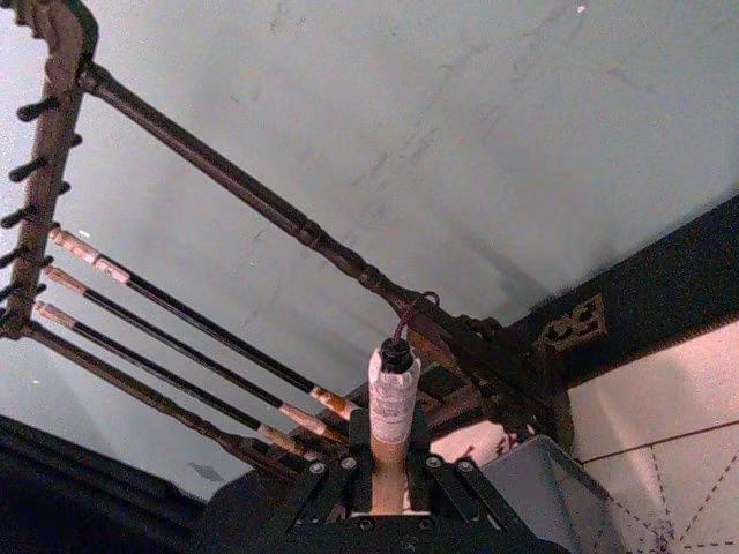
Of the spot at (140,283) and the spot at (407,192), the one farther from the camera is the spot at (407,192).
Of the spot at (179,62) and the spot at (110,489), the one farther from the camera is the spot at (110,489).
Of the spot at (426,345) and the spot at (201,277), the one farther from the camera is the spot at (201,277).
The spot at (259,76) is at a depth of 30.3 centimetres.
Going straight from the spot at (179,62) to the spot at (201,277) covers 21.6 centimetres.
